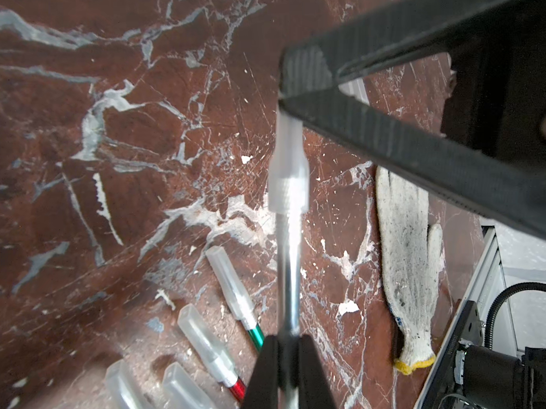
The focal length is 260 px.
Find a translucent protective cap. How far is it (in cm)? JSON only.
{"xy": [235, 293], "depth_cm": 14.6}
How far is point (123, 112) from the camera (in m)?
0.126
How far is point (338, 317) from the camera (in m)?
0.215
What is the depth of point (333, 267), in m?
0.216
